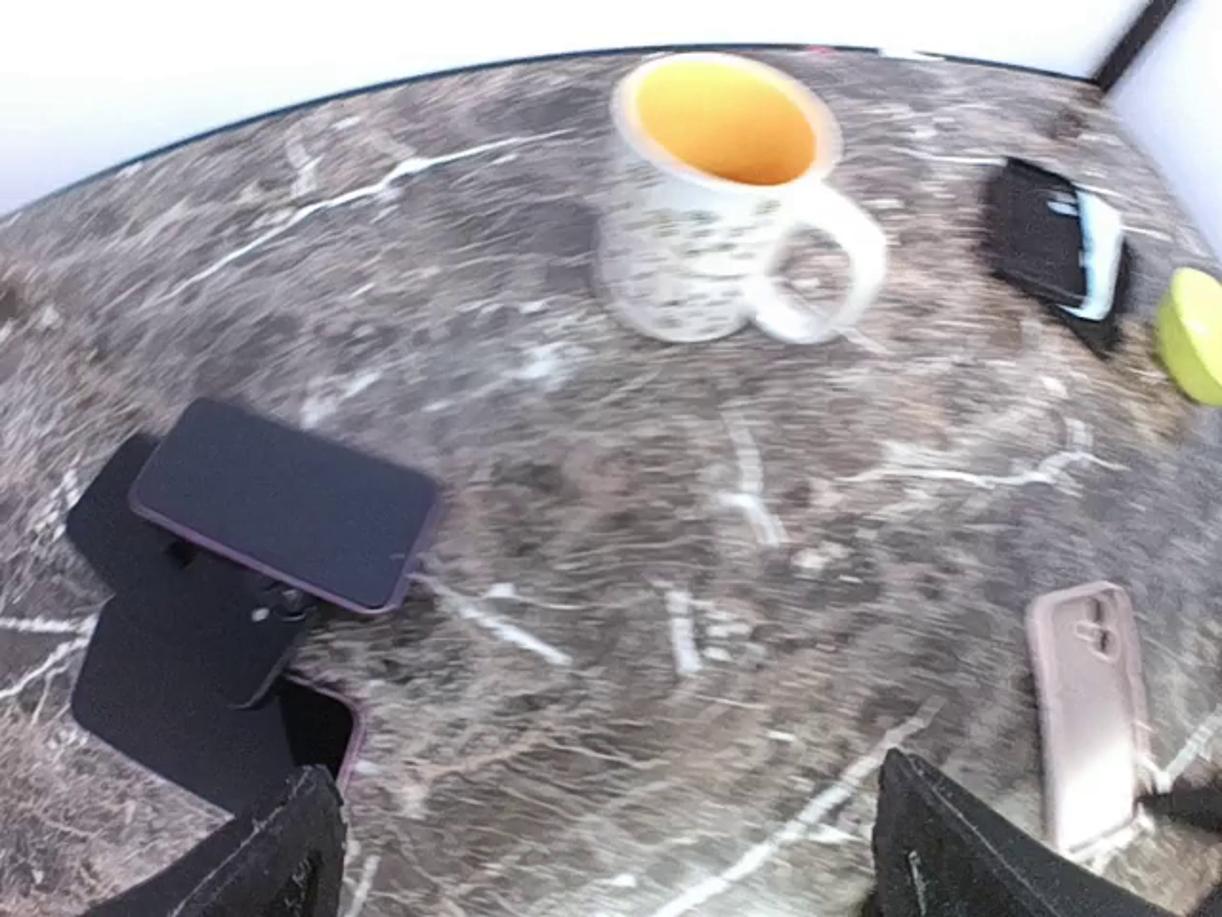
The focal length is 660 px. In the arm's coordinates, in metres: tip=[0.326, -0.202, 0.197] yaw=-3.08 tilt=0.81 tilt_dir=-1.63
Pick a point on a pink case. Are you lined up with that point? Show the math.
Pink case: pixel (1079, 629)
Where the gripper would land if lowered vertically: (553, 749)
Error right in the picture ≈ 0.296 m
Error up in the picture ≈ 0.034 m
Picture right, in the arm's axes = (cos(yaw), sin(yaw)) = (cos(-3.08), sin(-3.08)) = (-0.998, -0.062)
Picture up, in the arm's axes = (-sin(yaw), cos(yaw)) = (0.062, -0.998)
Move = error right × picture right + error up × picture up = 0.296 × (-0.998, -0.062) + 0.034 × (0.062, -0.998) = (-0.293, -0.052) m
Target = tip + move = (0.326, -0.202) + (-0.293, -0.052) = (0.033, -0.254) m
Length of the move = √((-0.293)² + (-0.052)²) = 0.298 m
Lined up (within 0.02 m)? 0.298 ≥ 0.02, so no
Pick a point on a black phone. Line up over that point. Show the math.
Black phone: pixel (308, 511)
Where the gripper would land if lowered vertically: (553, 749)
Error right in the picture ≈ -0.110 m
Error up in the picture ≈ 0.097 m
Picture right, in the arm's axes = (cos(yaw), sin(yaw)) = (cos(-3.08), sin(-3.08)) = (-0.998, -0.062)
Picture up, in the arm's axes = (-sin(yaw), cos(yaw)) = (0.062, -0.998)
Move = error right × picture right + error up × picture up = -0.110 × (-0.998, -0.062) + 0.097 × (0.062, -0.998) = (0.116, -0.090) m
Target = tip + move = (0.326, -0.202) + (0.116, -0.090) = (0.442, -0.292) m
Length of the move = √(0.116² + (-0.090)²) = 0.147 m
Lined up to begin with (within 0.02 m)? 0.147 ≥ 0.02, so no
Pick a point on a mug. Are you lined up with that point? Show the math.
Mug: pixel (722, 144)
Where the gripper would land if lowered vertically: (553, 749)
Error right in the picture ≈ 0.071 m
Error up in the picture ≈ 0.259 m
Picture right, in the arm's axes = (cos(yaw), sin(yaw)) = (cos(-3.08), sin(-3.08)) = (-0.998, -0.062)
Picture up, in the arm's axes = (-sin(yaw), cos(yaw)) = (0.062, -0.998)
Move = error right × picture right + error up × picture up = 0.071 × (-0.998, -0.062) + 0.259 × (0.062, -0.998) = (-0.055, -0.263) m
Target = tip + move = (0.326, -0.202) + (-0.055, -0.263) = (0.271, -0.465) m
Length of the move = √((-0.055)² + (-0.263)²) = 0.269 m
Lined up (within 0.02 m)? 0.269 ≥ 0.02, so no
